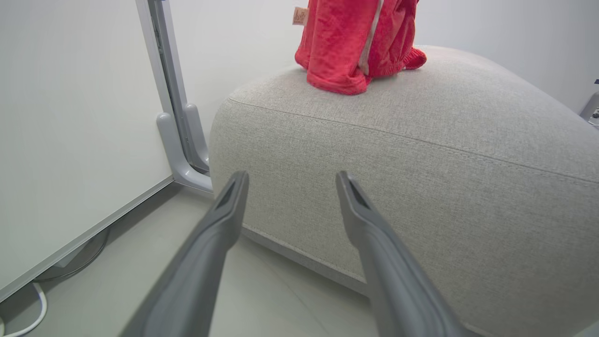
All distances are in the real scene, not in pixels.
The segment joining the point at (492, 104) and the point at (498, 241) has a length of 16.1 cm.
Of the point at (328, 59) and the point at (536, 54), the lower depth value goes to the point at (328, 59).
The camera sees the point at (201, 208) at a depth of 61.4 cm.
